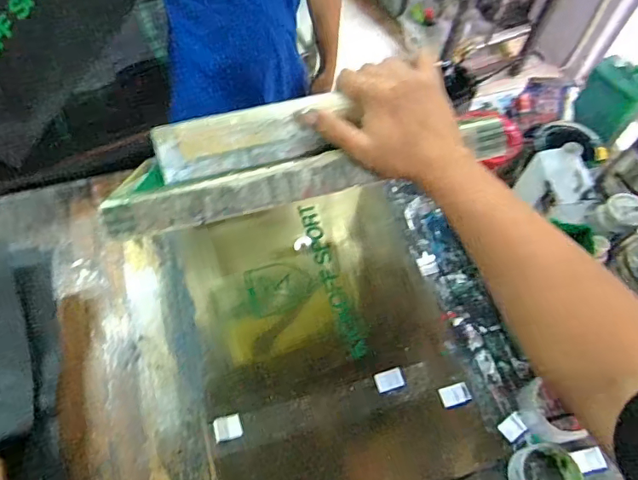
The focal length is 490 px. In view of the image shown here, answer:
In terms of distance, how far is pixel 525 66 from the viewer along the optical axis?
89.29 inches

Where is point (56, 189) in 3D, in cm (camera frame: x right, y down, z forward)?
(-51.8, -9.9, 93.2)

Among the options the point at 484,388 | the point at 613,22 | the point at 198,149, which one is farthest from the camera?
the point at 613,22

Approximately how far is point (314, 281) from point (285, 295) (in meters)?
0.06

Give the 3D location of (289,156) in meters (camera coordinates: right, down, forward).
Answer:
(-0.031, -0.085, 0.494)

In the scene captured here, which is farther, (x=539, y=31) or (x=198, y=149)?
(x=539, y=31)

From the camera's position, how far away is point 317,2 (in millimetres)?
1126

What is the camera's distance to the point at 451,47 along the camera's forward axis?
211.6cm

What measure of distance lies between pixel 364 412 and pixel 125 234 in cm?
47.7

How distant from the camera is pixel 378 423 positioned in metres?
0.75

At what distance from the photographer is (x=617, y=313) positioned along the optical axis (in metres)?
0.39

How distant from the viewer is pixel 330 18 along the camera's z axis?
115.8 centimetres

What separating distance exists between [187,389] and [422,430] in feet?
1.18

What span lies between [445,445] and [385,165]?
485mm

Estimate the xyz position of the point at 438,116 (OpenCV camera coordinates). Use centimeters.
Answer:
(10.9, -11.4, 45.6)

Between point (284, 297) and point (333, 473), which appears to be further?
point (284, 297)

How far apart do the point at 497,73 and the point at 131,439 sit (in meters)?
2.20

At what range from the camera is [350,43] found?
1.94 metres

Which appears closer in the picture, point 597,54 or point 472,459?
point 472,459

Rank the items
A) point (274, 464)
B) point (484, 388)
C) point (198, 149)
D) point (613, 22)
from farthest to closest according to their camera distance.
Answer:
1. point (613, 22)
2. point (484, 388)
3. point (274, 464)
4. point (198, 149)

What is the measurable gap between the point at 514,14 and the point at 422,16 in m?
0.37

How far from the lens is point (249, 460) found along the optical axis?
70.6 centimetres

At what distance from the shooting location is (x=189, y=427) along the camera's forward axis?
0.72m
